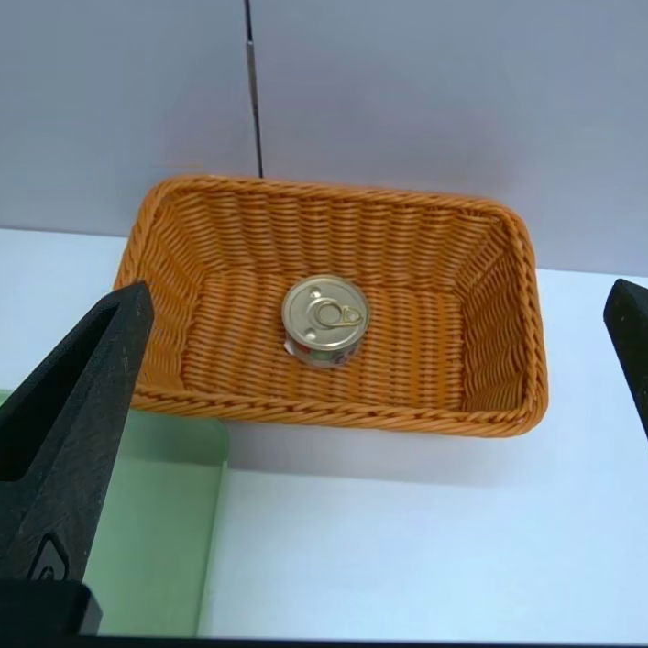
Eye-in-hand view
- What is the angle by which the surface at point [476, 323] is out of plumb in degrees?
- 20°.
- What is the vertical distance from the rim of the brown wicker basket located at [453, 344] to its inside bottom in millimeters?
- 79mm.
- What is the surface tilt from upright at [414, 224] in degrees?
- 19°.
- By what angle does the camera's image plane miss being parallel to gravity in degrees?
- 58°.
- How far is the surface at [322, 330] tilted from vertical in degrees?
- 87°.
